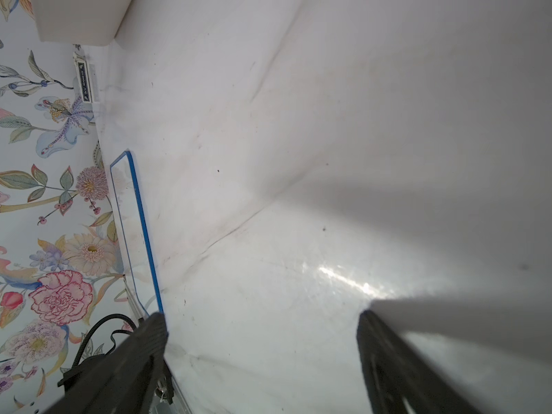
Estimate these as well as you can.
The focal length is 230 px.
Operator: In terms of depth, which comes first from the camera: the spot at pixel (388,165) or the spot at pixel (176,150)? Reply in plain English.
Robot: The spot at pixel (388,165) is the nearer one.
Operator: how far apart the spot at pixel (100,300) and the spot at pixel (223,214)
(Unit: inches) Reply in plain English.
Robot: Approximately 30.1 inches.
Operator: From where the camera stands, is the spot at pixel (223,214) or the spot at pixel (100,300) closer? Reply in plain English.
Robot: I'd say the spot at pixel (223,214).
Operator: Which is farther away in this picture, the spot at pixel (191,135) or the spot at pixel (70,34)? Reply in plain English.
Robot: Farther: the spot at pixel (70,34)
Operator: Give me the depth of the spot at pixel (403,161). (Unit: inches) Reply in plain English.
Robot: 3.2 inches, roughly.
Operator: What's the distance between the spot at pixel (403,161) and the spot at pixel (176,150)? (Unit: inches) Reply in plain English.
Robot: Estimated: 7.5 inches.
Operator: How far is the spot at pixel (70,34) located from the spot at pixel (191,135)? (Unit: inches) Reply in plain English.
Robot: About 9.9 inches.
